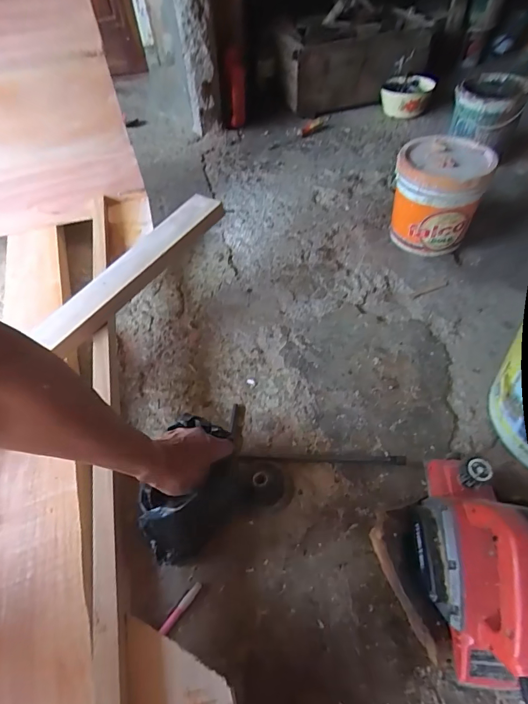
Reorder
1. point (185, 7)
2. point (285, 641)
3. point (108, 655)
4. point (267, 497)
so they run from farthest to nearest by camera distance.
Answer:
point (185, 7) > point (267, 497) > point (285, 641) > point (108, 655)

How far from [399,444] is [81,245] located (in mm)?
897

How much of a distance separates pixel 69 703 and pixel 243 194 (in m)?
1.140

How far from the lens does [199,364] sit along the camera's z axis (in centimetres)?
81.3

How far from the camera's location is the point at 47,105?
2.756 feet

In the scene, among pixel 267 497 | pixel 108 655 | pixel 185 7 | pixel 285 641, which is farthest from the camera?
pixel 185 7

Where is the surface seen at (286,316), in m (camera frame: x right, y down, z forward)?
(0.048, -0.076, 0.874)

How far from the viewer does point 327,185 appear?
1.205 metres

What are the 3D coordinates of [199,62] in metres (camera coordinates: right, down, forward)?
(-0.193, -0.863, 1.221)

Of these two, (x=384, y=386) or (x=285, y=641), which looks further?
(x=384, y=386)

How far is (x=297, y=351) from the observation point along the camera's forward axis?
81.0cm

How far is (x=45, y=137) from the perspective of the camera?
2.903 feet

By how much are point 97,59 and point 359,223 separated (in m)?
0.676

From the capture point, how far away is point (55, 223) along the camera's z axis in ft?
3.324

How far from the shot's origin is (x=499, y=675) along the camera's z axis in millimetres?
463

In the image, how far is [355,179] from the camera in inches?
48.07

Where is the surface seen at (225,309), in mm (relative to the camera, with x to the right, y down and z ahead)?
(-84, -92, 892)

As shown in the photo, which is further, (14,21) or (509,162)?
(509,162)

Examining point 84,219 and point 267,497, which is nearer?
point 267,497

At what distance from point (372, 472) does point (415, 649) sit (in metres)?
0.224

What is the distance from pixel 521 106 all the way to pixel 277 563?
4.180ft

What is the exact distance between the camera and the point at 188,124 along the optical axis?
1.459 m

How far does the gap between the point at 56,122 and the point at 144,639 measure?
0.954m
